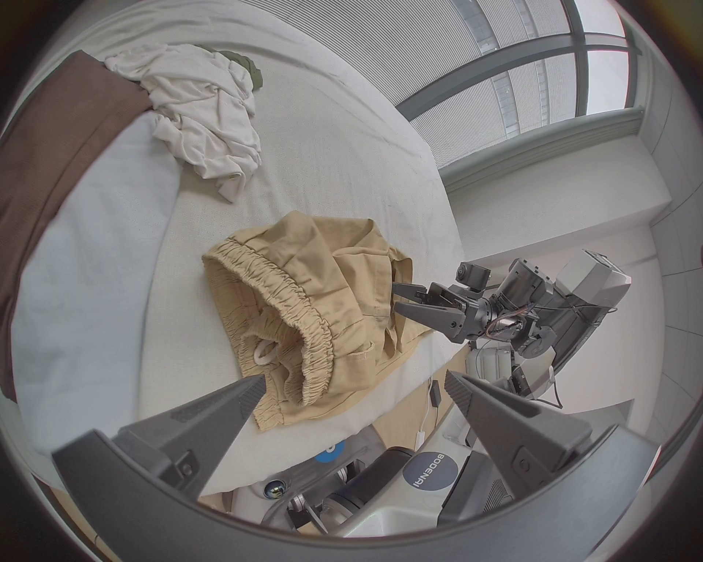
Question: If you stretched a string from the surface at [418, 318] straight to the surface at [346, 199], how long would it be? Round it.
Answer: ~26 centimetres

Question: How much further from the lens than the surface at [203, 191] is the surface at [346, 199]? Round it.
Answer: ~17 centimetres

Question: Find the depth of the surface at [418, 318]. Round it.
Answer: ~19 centimetres

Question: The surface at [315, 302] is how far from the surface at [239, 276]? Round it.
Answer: ~7 centimetres

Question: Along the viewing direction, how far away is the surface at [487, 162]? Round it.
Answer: ~133 centimetres

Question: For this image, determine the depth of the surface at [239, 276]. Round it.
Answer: ~14 centimetres

